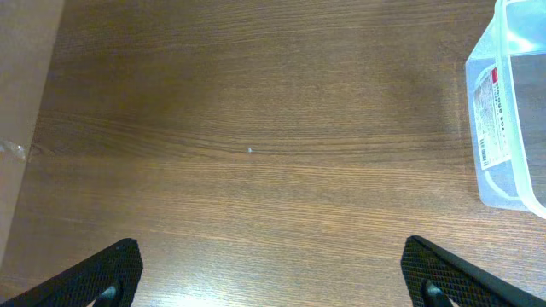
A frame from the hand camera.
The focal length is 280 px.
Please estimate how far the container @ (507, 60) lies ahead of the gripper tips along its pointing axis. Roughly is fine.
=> 0.12 m.
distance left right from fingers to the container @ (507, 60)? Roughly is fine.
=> Right: 0.15 m.
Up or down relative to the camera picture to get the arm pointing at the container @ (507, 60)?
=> Up.
